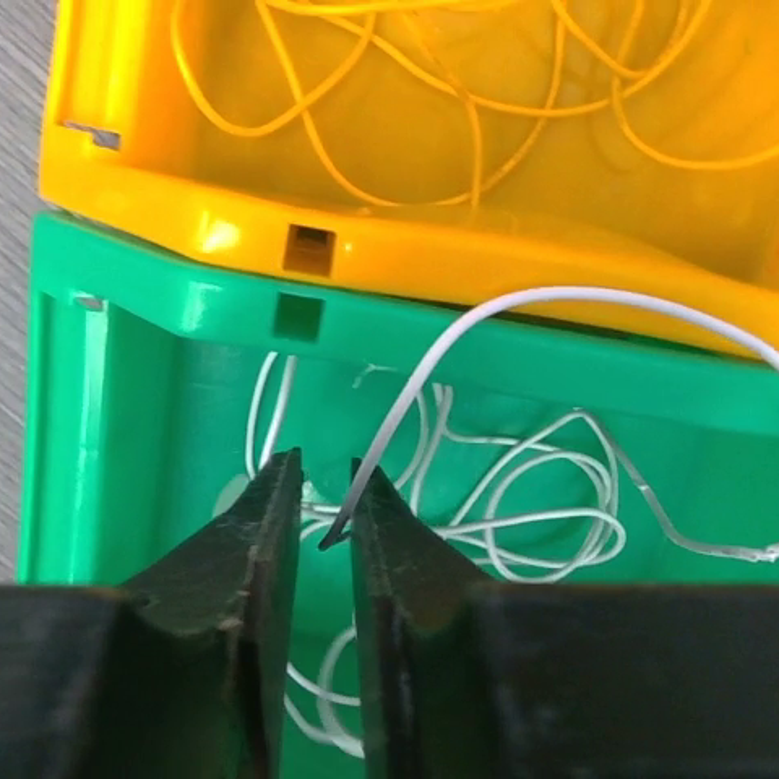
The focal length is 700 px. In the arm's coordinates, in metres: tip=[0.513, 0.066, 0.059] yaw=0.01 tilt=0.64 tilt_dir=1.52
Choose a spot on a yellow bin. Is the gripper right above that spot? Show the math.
Yellow bin: pixel (460, 179)
Spot straight below the gripper: (318, 421)
Error right in the picture ≈ 0.035 m
Error up in the picture ≈ 0.062 m
Picture right, in the arm's axes = (cos(yaw), sin(yaw)) = (cos(0.01), sin(0.01)) = (1.000, 0.010)
Picture up, in the arm's axes = (-sin(yaw), cos(yaw)) = (-0.010, 1.000)
Move = error right × picture right + error up × picture up = 0.035 × (1.000, 0.010) + 0.062 × (-0.010, 1.000) = (0.034, 0.062) m
New position = tip + move = (0.513, 0.066) + (0.034, 0.062) = (0.547, 0.128) m
Length of the move = √(0.034² + 0.062²) = 0.071 m
Lined up (within 0.02 m)? 0.071 ≥ 0.02, so no
